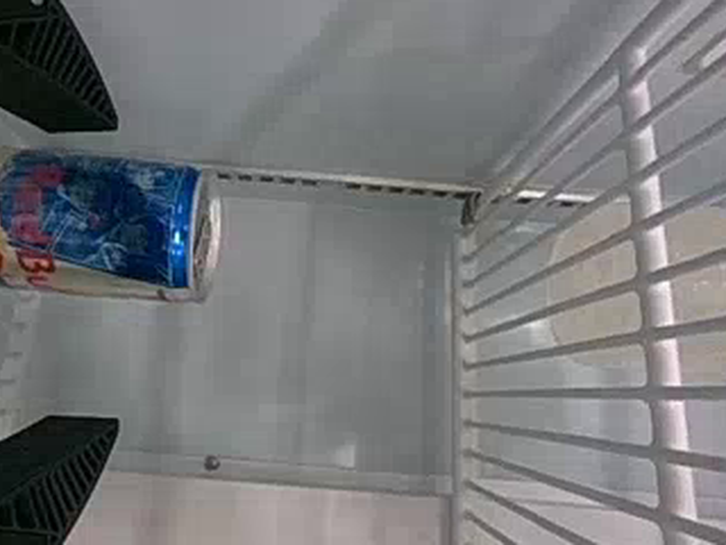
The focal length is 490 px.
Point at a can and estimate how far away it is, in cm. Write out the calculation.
Position in the image: (53, 221)
Edge pixels: (47, 289), (58, 151)
Apparent size = √((58 − 47)² + (289 − 151)²) = 138 px
Real size ≈ 5.0 cm
Depth = focal length × real size ÷ apparent size = 490 × 5.0 ÷ 138 = 17.8 cm
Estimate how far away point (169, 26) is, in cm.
19.5
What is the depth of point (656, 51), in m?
0.17
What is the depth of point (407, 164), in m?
0.29
